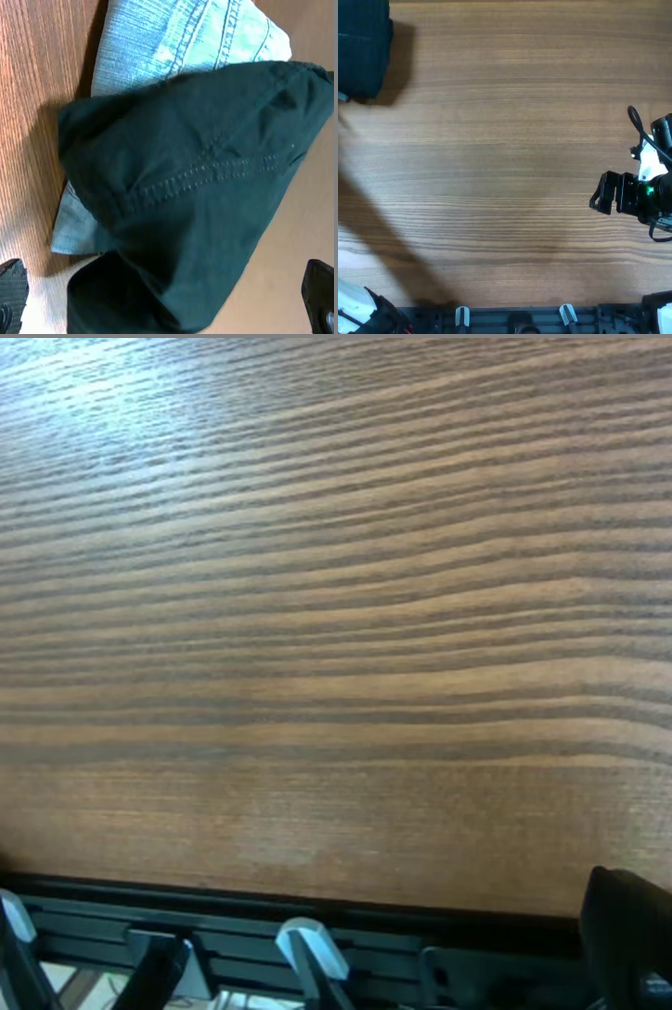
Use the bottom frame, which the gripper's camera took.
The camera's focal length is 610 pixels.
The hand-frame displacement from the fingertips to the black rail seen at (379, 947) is 35 millimetres right, 174 millimetres down and 142 millimetres forward.
